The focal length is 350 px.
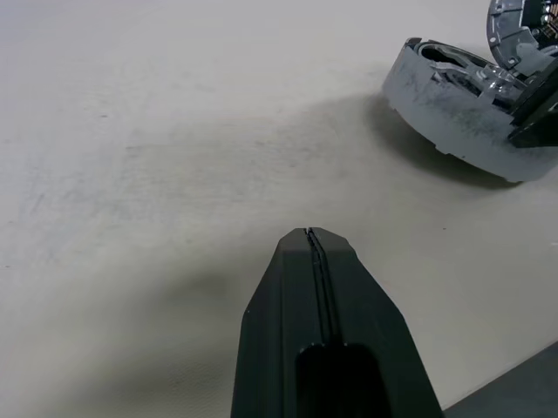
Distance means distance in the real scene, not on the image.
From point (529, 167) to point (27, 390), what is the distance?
21.7cm

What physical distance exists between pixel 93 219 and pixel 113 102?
10.3 centimetres

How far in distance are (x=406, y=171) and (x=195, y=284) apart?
0.391ft

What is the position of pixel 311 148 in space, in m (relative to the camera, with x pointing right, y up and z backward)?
(0.018, 0.035, -0.191)

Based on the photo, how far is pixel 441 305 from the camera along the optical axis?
12.7cm

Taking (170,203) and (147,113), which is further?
(147,113)

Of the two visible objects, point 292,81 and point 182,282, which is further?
point 292,81

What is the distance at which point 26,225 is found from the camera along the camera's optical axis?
152 millimetres

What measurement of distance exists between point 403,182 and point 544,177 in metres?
0.077

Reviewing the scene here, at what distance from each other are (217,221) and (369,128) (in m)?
0.108

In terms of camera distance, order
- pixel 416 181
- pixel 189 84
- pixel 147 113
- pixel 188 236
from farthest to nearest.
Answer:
pixel 189 84
pixel 147 113
pixel 416 181
pixel 188 236

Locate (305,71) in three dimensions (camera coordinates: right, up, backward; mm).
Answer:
(20, 102, -252)

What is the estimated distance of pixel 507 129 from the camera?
14.9 centimetres

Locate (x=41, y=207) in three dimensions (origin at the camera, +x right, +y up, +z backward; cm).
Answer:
(-11.1, 0.1, -15.9)

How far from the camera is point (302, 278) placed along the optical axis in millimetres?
69

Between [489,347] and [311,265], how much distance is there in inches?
3.47

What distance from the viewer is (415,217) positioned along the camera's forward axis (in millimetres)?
157

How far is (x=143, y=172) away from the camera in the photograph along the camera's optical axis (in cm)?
17.7

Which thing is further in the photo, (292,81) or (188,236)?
(292,81)

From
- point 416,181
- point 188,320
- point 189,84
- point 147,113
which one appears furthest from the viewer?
point 189,84

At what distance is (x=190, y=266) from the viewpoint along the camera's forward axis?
13.7 cm

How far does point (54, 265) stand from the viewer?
13.8 cm

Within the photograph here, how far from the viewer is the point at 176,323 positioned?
0.395ft
